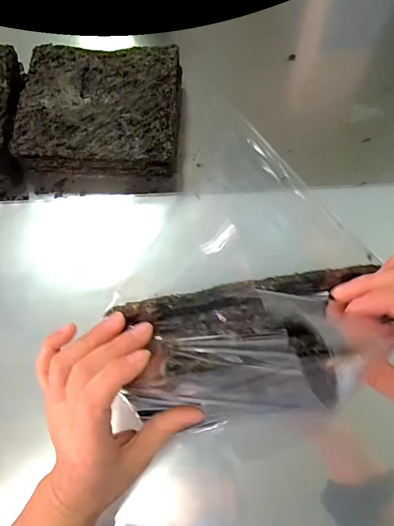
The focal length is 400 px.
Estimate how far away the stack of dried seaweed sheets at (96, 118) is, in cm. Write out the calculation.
Edges: (15, 113), (181, 113)
Physical size ≈ 22.5 cm
Size in pixels = 181 - 15 = 166 px
Distance from the camera = focal length · physical size / size in pixels = 400 · 22.5 / 166 = 54.2 cm
